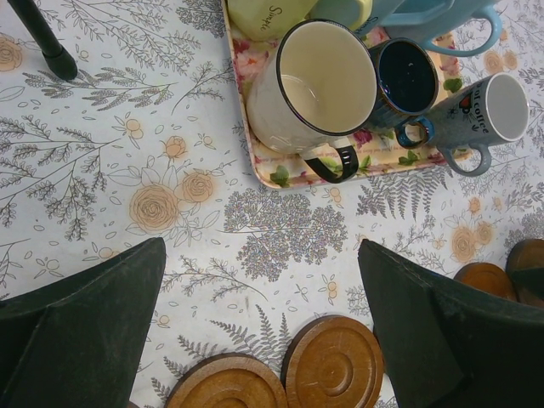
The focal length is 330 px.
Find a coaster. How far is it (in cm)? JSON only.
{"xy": [231, 380], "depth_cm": 28.2}
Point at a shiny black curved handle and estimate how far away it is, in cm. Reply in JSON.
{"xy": [348, 155], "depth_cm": 25.9}
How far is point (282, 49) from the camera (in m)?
0.239
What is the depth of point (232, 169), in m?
0.308
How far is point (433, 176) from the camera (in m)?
0.402
